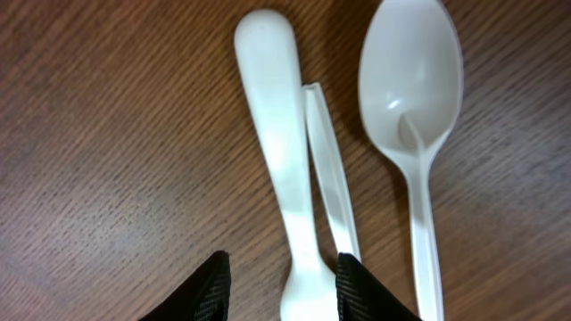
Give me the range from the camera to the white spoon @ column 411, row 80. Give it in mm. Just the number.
107
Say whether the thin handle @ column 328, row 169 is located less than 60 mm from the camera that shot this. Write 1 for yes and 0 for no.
0
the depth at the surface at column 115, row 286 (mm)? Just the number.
139
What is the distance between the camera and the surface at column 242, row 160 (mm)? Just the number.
123
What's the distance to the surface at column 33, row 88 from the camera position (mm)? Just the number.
116
